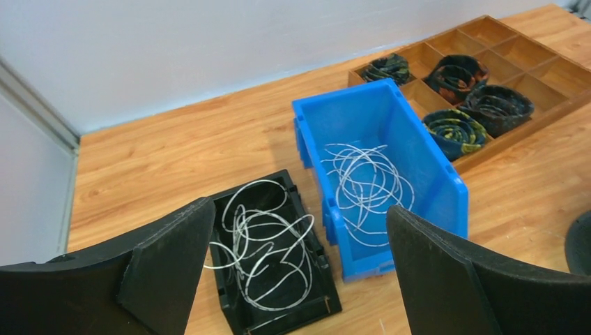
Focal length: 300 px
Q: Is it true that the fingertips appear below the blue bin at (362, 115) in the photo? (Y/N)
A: Y
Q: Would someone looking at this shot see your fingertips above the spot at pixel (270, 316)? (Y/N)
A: Y
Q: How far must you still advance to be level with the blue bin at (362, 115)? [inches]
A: 11.4 inches
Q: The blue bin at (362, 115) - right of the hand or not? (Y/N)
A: Y
